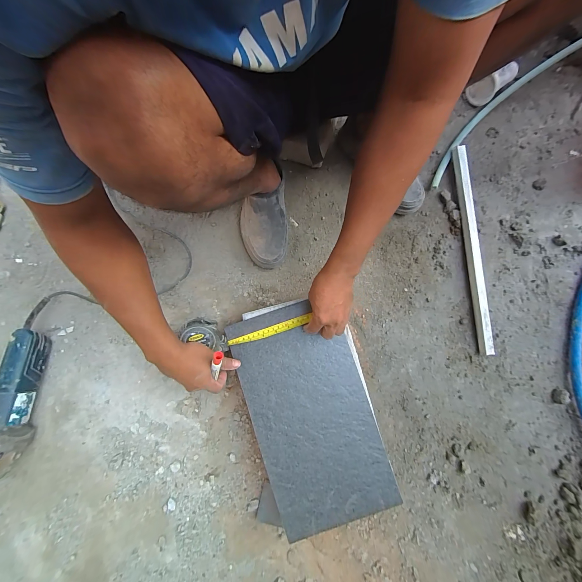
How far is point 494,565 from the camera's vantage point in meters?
0.535

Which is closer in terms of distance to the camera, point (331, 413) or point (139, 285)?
point (139, 285)

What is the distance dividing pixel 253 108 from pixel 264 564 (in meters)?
0.785

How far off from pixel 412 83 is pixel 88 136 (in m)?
0.287

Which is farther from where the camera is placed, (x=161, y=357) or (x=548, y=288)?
(x=548, y=288)

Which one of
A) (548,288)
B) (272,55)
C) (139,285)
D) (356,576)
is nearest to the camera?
(272,55)

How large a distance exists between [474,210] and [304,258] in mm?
410

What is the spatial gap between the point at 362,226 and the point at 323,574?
2.273 ft

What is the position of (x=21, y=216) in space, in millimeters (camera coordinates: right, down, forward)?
(-633, -175, 600)

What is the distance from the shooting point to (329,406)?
0.481 meters

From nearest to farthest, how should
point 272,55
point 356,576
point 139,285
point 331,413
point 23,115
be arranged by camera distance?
point 23,115
point 272,55
point 139,285
point 331,413
point 356,576

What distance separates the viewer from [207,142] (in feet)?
0.771

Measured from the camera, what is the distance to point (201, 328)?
454mm

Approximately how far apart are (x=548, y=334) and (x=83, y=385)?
1030 millimetres

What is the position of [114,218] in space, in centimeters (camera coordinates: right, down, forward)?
(-24.3, -10.0, 35.1)

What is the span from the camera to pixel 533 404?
586 mm

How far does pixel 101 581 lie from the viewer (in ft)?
1.569

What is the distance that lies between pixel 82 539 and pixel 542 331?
1.049 meters

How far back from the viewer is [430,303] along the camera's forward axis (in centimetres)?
60.0

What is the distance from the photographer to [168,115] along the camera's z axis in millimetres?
191

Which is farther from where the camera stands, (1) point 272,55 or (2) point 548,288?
(2) point 548,288

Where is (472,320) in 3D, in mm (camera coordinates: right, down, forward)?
(417, 69, 589)

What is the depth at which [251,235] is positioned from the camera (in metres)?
0.573
